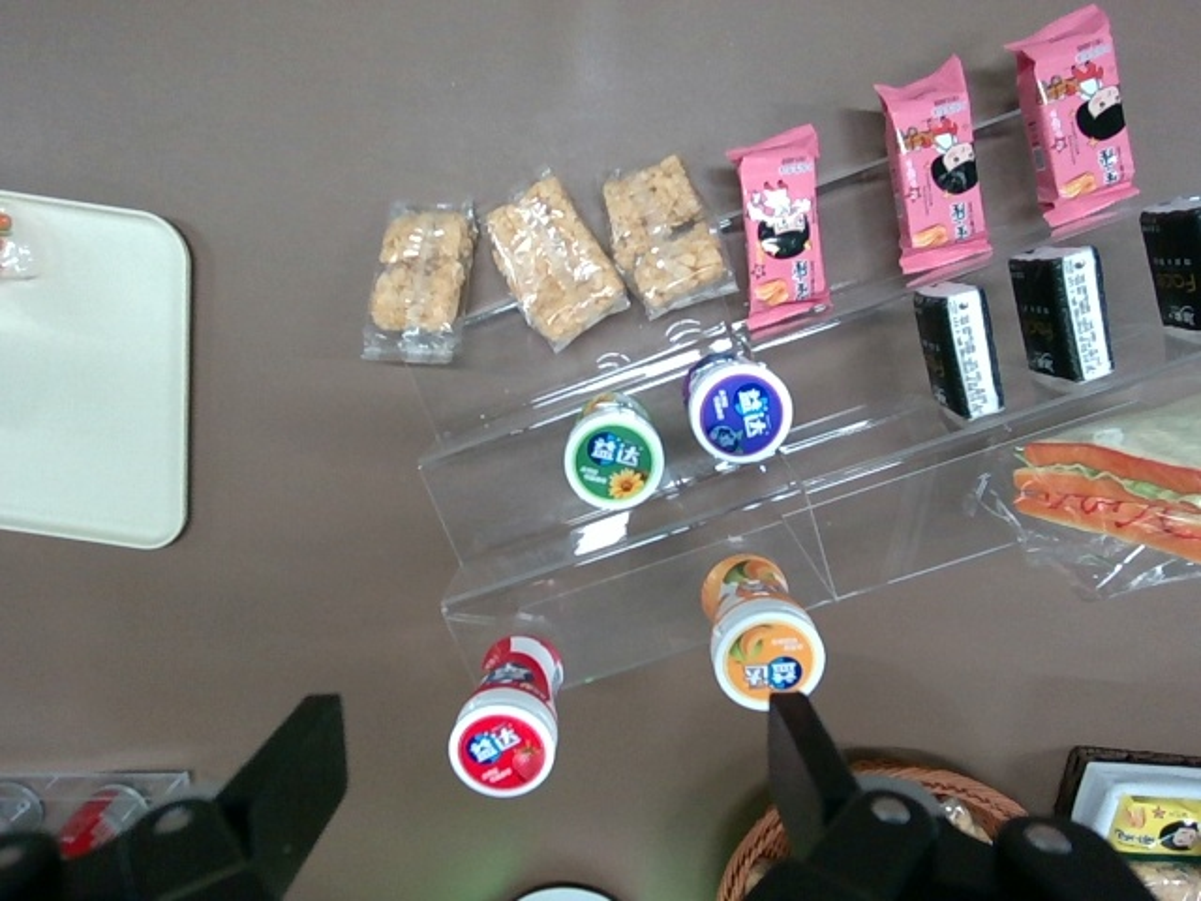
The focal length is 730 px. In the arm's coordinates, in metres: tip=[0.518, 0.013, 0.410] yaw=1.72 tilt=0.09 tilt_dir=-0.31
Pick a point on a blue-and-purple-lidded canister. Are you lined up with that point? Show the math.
Blue-and-purple-lidded canister: pixel (740, 404)
Where the gripper would land: (611, 454)
Offset right in the picture ≈ 0.070 m
Offset up in the picture ≈ 0.026 m
Picture right, in the arm's axes = (cos(yaw), sin(yaw)) = (cos(1.72), sin(1.72)) = (-0.149, 0.989)
Picture up, in the arm's axes = (-sin(yaw), cos(yaw)) = (-0.989, -0.149)
Move = offset right × picture right + offset up × picture up = 0.070 × (-0.149, 0.989) + 0.026 × (-0.989, -0.149) = (-0.036, 0.065) m
Goal = tip + move = (0.518, 0.013) + (-0.036, 0.065) = (0.482, 0.078) m
Length of the move = √((-0.036)² + 0.065²) = 0.074 m
Lined up (within 0.02 m)? 0.074 ≥ 0.02, so no
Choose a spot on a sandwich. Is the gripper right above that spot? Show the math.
Sandwich: pixel (1119, 477)
Where the gripper would land: (611, 454)
Offset right in the picture ≈ 0.258 m
Offset up in the picture ≈ -0.011 m
Picture right, in the arm's axes = (cos(yaw), sin(yaw)) = (cos(1.72), sin(1.72)) = (-0.149, 0.989)
Picture up, in the arm's axes = (-sin(yaw), cos(yaw)) = (-0.989, -0.149)
Move = offset right × picture right + offset up × picture up = 0.258 × (-0.149, 0.989) + (-0.011) × (-0.989, -0.149) = (-0.028, 0.257) m
Goal = tip + move = (0.518, 0.013) + (-0.028, 0.257) = (0.490, 0.270) m
Length of the move = √((-0.028)² + 0.257²) = 0.259 m
Lined up (within 0.02 m)? 0.259 ≥ 0.02, so no
